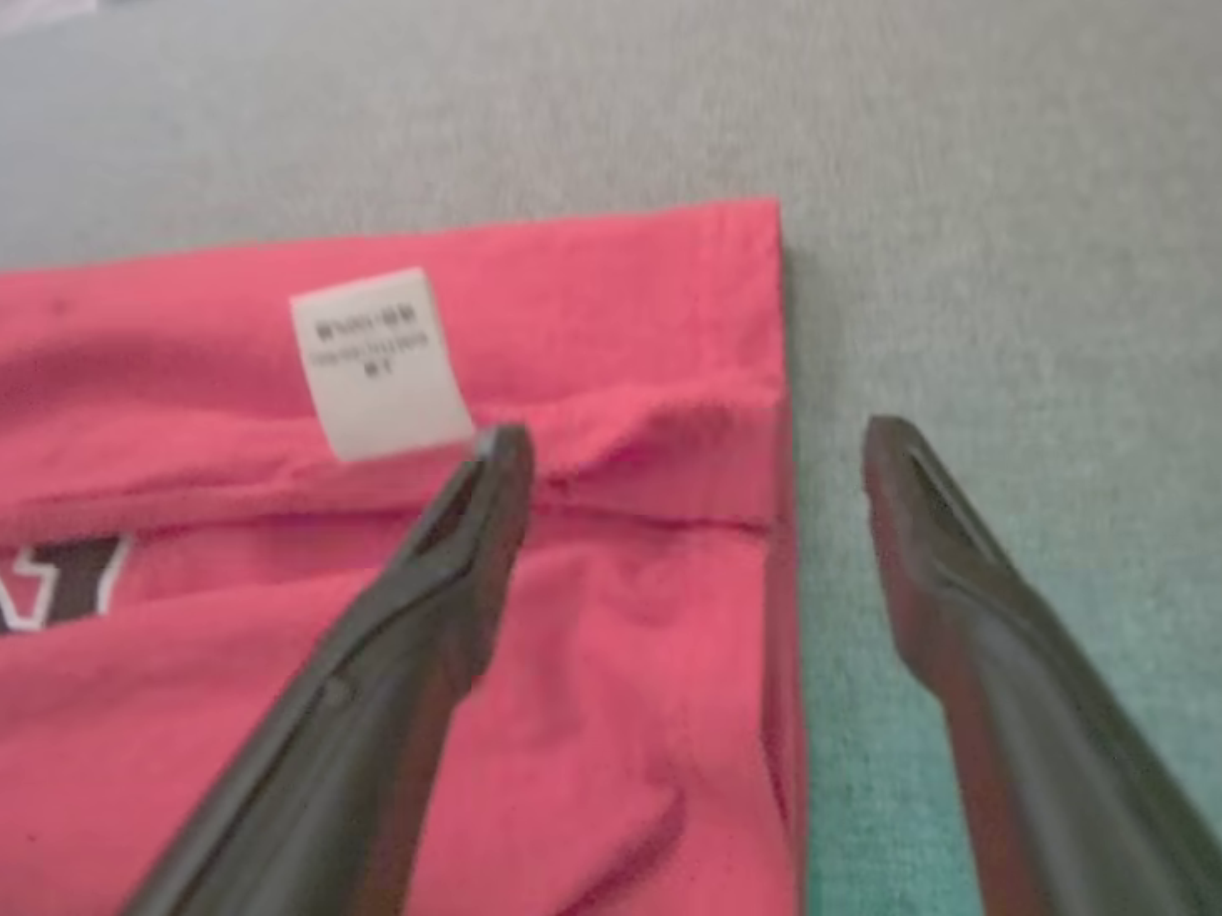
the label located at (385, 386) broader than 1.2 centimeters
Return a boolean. True
